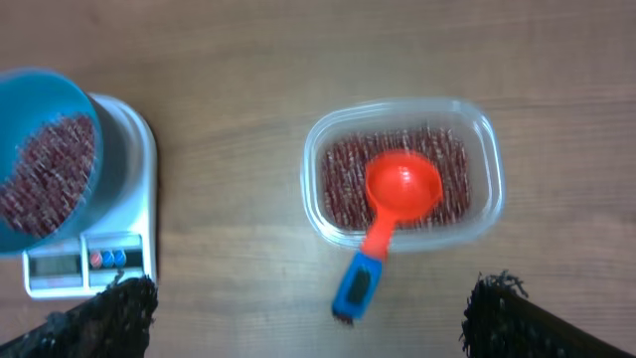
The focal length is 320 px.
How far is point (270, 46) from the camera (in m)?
0.381
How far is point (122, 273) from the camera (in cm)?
34.3
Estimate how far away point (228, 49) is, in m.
0.389
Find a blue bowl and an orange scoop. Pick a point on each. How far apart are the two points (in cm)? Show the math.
Blue bowl: pixel (41, 95), depth: about 32.5 cm
Orange scoop: pixel (402, 175), depth: about 30.0 cm
Difference across the image: about 36.9 cm
Depth difference = 32.5 - 30.0 = 2.5 cm
Distance = sqrt(difference across the image^2 + depth difference^2) = sqrt(36.9^2 + 2.5^2) = 37.0 cm
